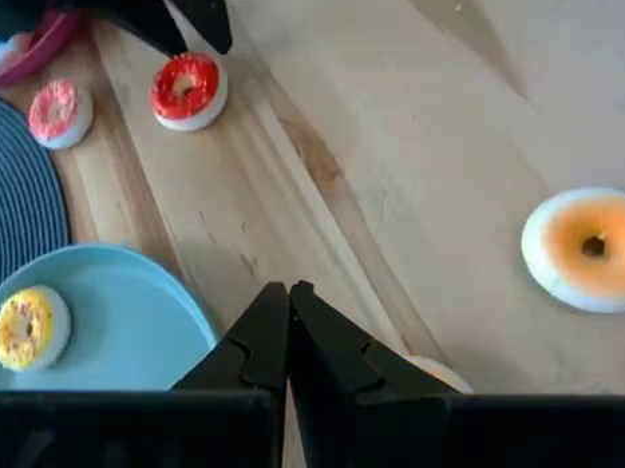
- As the image shows it, is the yellow donut @ (32, 320) left or right of the tiny orange donut @ (598, 242)?
- Left.
- The yellow donut @ (32, 320) stays put; to reach it, must the tiny orange donut @ (598, 242) move farther from the camera or closer to it?
- Farther.
- relative to the yellow donut @ (32, 320), is the tiny orange donut @ (598, 242) down or up in the photo
- Up.
